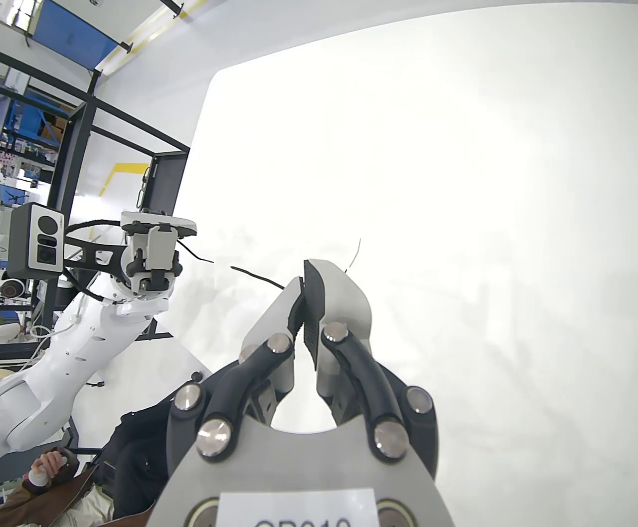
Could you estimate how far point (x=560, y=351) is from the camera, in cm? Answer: roughly 19.3 cm
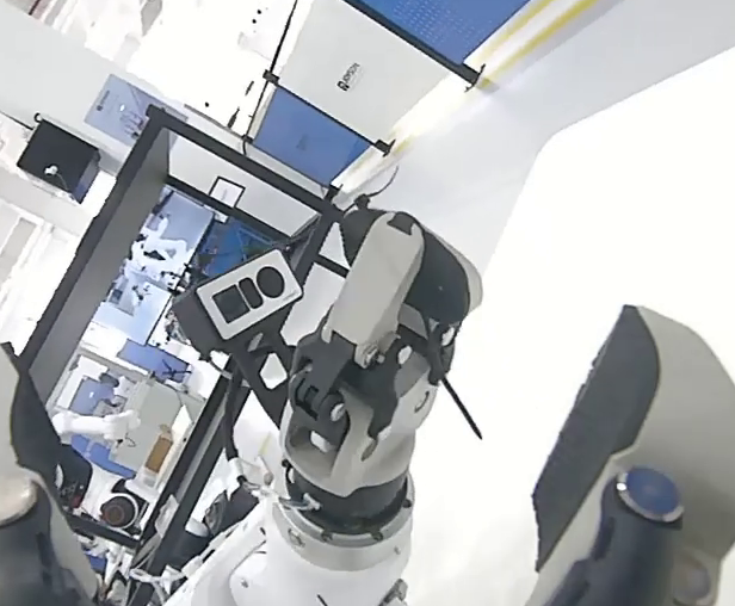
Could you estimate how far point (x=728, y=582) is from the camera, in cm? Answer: roughly 28.2 cm
